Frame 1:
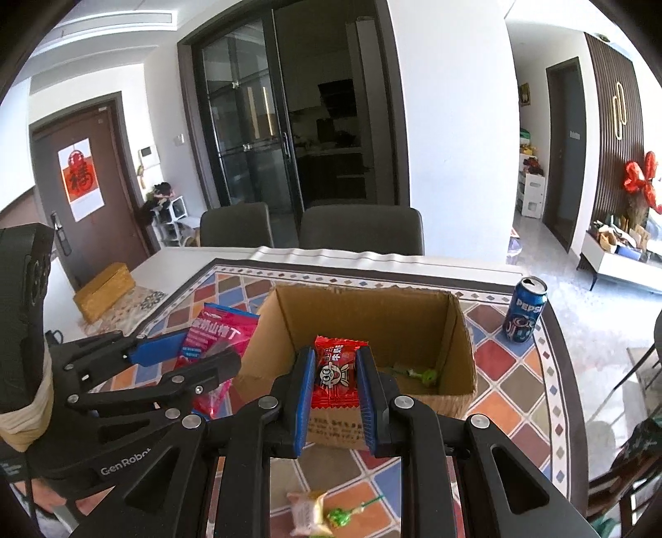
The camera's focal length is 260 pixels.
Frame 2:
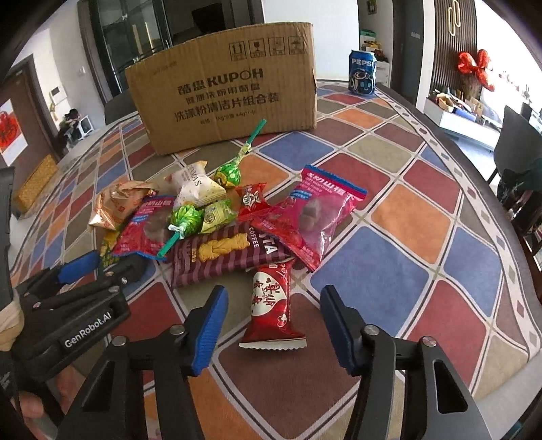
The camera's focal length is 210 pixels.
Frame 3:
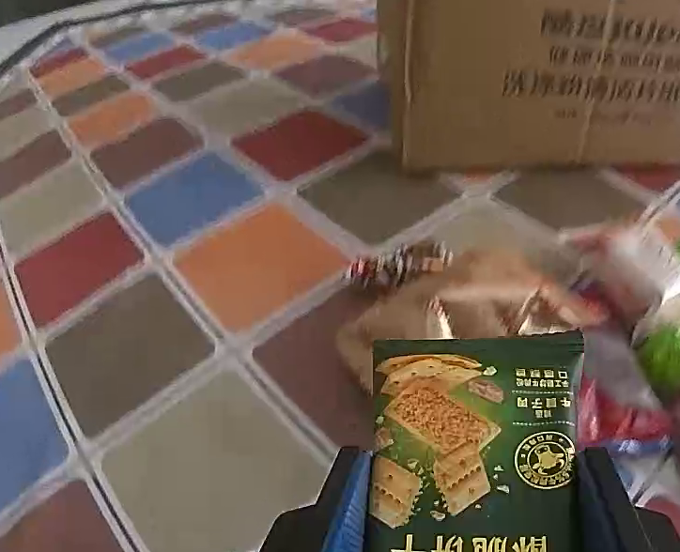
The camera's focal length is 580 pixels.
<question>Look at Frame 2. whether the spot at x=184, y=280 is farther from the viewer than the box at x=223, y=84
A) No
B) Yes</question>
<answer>A</answer>
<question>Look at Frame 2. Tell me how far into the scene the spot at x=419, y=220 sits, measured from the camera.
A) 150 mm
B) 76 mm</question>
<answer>A</answer>
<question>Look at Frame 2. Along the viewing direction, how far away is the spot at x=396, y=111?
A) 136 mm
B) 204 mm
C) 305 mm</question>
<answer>C</answer>
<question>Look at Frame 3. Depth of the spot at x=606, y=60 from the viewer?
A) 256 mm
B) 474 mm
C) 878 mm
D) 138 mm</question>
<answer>A</answer>
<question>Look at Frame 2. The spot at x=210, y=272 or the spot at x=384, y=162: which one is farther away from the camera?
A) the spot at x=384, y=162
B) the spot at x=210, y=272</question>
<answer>A</answer>
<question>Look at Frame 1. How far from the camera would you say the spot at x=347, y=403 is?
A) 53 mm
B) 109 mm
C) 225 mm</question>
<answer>B</answer>
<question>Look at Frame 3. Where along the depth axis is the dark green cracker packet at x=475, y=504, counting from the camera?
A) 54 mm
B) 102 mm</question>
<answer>B</answer>
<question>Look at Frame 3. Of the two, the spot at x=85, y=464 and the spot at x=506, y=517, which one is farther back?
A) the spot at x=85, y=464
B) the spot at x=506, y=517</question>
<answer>A</answer>
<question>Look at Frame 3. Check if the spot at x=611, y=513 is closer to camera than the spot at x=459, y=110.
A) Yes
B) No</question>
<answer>A</answer>
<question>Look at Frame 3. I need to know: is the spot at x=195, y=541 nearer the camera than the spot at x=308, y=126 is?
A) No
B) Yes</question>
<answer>B</answer>
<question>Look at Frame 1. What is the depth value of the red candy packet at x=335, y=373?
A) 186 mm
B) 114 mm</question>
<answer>B</answer>
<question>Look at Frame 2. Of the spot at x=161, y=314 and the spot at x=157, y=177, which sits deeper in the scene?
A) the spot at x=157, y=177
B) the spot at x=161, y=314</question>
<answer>A</answer>
